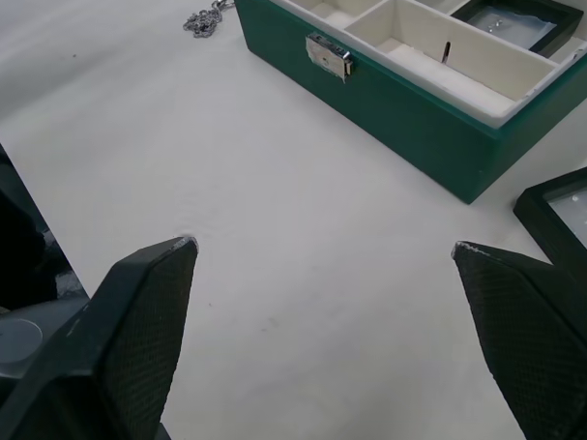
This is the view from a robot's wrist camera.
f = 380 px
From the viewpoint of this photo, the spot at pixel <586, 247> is 7.2 inches away.
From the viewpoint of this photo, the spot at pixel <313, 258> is 8.4 inches away.
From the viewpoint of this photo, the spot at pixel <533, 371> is 2.7 inches away.
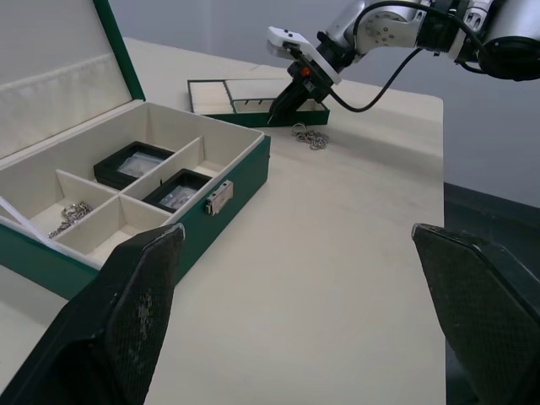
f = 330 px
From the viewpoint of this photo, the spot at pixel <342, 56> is 17.3 inches away.
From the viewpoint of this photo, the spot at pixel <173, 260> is 3.6 inches away.
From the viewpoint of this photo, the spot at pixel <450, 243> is 3.2 inches away.
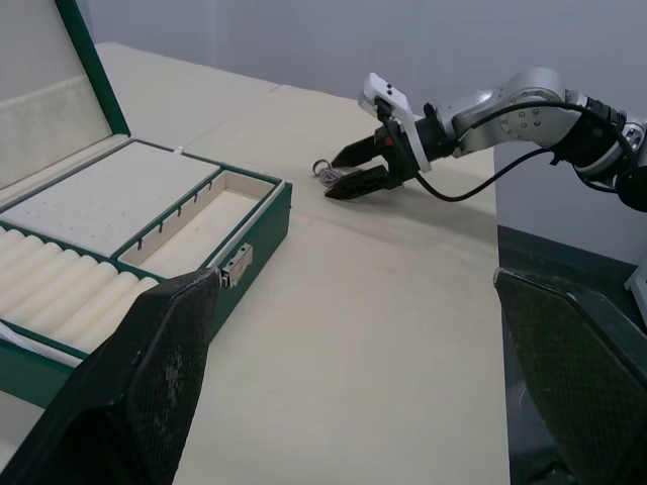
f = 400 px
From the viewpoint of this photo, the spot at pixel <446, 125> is 14.8 inches away.
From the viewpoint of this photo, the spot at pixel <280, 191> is 13.1 inches away.
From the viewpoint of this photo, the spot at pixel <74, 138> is 15.0 inches away.
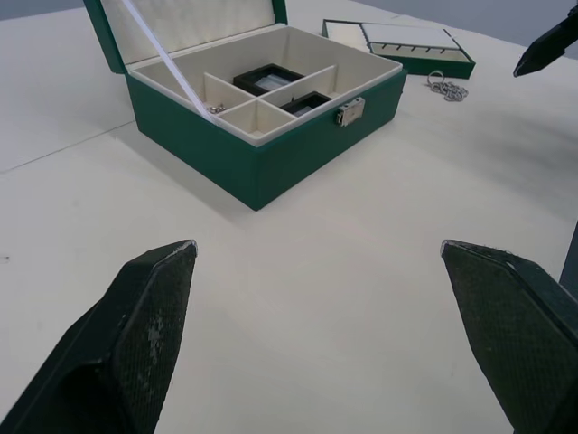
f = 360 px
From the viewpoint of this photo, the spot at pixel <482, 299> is 3.2 inches away.
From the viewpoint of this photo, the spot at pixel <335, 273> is 9.5 inches away.
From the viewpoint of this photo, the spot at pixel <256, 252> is 9.7 inches away.
